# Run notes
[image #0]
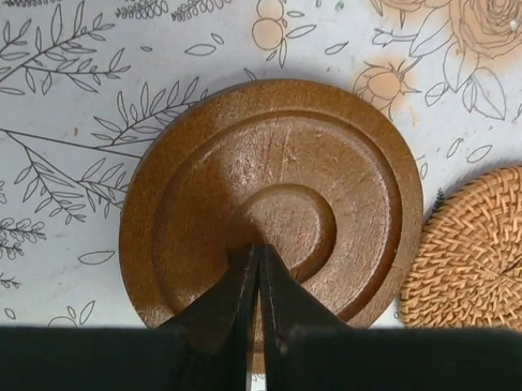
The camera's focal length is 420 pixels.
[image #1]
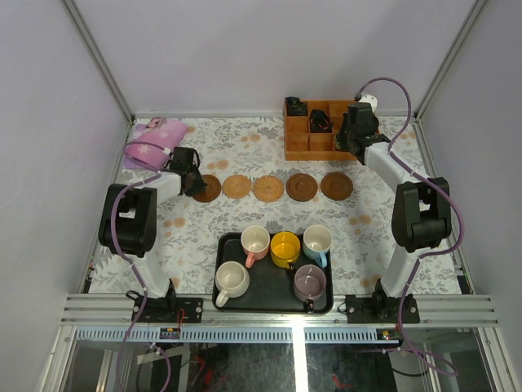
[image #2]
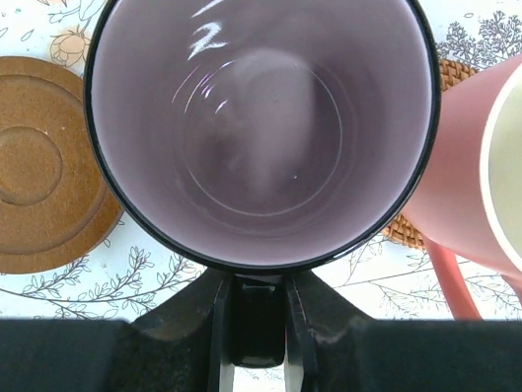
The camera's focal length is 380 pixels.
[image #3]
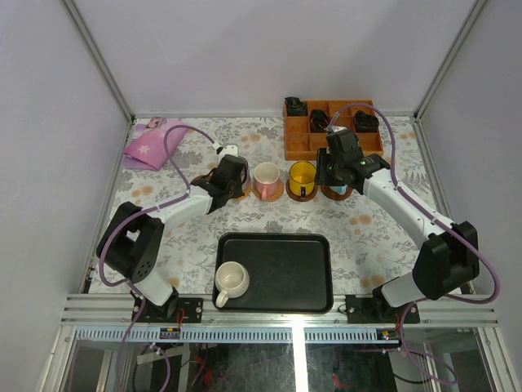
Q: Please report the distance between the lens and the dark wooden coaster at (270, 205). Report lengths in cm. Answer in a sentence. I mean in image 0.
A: Its depth is about 14.1 centimetres.
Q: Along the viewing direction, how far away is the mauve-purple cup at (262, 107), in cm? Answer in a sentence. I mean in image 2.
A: Its depth is about 13.9 centimetres.
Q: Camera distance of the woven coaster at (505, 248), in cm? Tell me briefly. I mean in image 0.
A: About 17.8 centimetres from the camera.
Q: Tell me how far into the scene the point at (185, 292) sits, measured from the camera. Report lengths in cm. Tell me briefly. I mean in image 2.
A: Estimated at 9.5 centimetres.
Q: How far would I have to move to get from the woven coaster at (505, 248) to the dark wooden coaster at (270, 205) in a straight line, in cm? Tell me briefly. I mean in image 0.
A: approx 11.1 centimetres
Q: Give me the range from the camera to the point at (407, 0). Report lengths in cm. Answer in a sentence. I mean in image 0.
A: It's about 14.1 centimetres away.
